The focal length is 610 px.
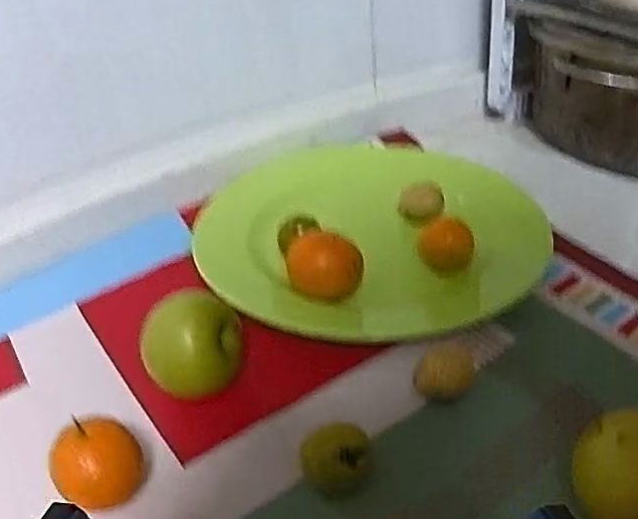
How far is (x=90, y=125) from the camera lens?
374 mm

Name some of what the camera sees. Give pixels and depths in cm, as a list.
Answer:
- green apple [190, 342]: 26.5 cm
- round lime-green plate [500, 258]: 35.2 cm

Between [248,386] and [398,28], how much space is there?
343 millimetres

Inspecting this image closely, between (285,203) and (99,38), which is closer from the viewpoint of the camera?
(99,38)

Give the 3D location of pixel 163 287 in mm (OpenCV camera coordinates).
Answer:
(-94, 16, 364)

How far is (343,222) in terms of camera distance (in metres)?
0.403

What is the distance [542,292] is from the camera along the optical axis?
0.341 metres

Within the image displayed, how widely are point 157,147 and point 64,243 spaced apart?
0.092 meters

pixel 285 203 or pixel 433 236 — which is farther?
pixel 285 203

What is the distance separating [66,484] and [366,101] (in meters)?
0.379

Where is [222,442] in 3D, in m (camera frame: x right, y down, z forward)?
(-0.043, 0.081, 0.262)

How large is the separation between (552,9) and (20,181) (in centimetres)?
42.5

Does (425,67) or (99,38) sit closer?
(99,38)

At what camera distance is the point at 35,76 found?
1.104 feet

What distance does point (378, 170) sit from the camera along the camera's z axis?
0.447 metres

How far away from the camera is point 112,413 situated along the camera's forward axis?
280mm

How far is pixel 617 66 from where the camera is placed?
16.35 inches

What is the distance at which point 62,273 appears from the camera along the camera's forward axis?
37.1 centimetres
